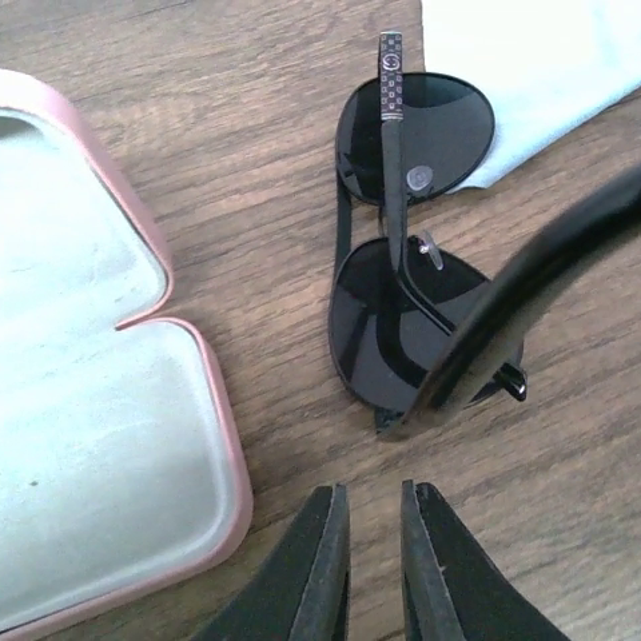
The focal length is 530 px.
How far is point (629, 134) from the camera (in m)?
0.188
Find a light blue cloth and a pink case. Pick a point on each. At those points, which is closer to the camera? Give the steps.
Light blue cloth: at (552, 63), depth: about 20.3 cm
Pink case: at (95, 488), depth: about 14.4 cm
Compare the depths: 14.4 < 20.3
Closer: pink case
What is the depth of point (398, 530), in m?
0.136
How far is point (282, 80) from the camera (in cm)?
21.1
